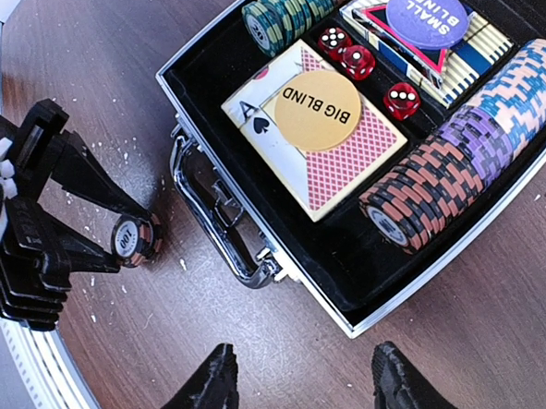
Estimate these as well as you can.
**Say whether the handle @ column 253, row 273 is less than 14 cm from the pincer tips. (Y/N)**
Y

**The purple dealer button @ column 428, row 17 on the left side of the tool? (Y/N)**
N

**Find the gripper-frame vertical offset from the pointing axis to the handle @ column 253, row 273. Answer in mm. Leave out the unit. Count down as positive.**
31

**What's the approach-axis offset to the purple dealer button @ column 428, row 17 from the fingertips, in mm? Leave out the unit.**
108

